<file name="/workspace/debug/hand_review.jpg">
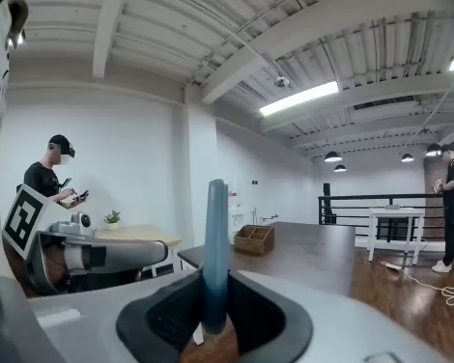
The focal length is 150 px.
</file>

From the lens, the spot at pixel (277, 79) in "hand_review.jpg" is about 1.68 meters away.
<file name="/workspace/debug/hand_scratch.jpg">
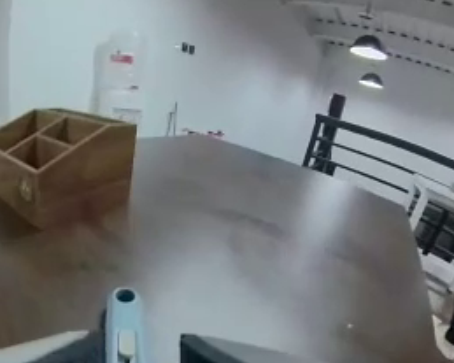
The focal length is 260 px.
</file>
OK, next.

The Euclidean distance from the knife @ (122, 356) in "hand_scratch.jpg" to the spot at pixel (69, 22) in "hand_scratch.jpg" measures 1.88 meters.
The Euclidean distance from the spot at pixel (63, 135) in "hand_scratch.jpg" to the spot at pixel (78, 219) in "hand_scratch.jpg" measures 0.14 meters.
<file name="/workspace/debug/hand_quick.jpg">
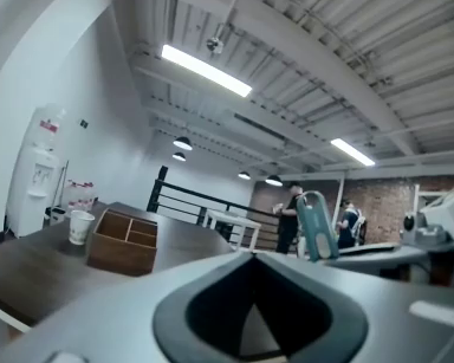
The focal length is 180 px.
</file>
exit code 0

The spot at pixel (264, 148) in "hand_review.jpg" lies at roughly 3.94 meters from the camera.
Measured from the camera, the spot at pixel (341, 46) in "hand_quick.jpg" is 1.52 meters away.
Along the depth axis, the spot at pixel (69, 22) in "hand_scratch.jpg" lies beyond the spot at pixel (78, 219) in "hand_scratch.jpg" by 1.05 meters.
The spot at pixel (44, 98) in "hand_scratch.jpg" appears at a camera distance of 1.37 meters.
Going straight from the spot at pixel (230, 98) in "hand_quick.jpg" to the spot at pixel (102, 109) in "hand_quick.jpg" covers 2.32 meters.
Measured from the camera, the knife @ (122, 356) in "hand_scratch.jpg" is 0.14 meters away.
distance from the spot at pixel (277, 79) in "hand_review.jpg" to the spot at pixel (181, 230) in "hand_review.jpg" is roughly 2.52 meters
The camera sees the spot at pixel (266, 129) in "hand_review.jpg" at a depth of 3.69 meters.
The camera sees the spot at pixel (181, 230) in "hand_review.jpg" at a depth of 2.11 meters.
